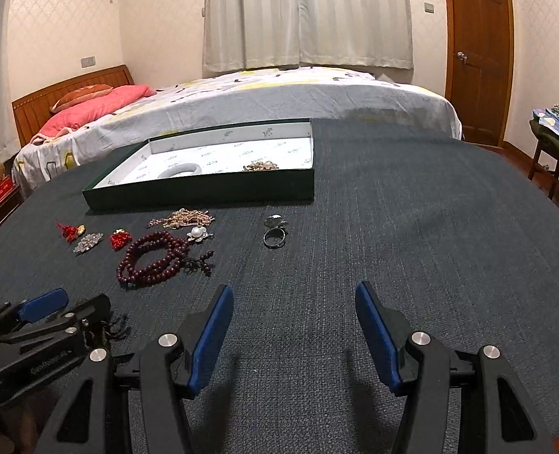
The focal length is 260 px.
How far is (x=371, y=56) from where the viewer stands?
1536 mm

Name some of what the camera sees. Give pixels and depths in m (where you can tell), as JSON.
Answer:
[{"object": "silver ring", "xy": [274, 236]}, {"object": "wooden door", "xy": [479, 42]}, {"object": "white bangle", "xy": [178, 170]}, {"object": "table", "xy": [416, 238], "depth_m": 0.202}, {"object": "gold chain", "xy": [261, 166]}, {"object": "green box", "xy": [208, 194], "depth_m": 0.274}]

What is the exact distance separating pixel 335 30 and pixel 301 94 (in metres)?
1.445

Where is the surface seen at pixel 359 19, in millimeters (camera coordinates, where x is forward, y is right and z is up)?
(1368, 570, 1552)

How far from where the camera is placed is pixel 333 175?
0.306 meters

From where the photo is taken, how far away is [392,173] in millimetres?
301

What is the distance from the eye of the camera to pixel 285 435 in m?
0.097

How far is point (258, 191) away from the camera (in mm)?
266

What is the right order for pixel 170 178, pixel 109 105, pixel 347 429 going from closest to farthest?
pixel 347 429 < pixel 170 178 < pixel 109 105

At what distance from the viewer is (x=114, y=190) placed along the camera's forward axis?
0.281 meters

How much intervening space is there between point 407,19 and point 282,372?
2.283 m

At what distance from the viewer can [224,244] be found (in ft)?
0.734

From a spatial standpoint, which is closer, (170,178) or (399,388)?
(399,388)

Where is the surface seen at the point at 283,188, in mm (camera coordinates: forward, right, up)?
(261, 4, 40)

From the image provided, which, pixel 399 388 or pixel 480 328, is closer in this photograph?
pixel 399 388

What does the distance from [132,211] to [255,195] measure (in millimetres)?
167

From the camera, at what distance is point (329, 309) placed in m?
0.160

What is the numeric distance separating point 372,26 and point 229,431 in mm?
2186
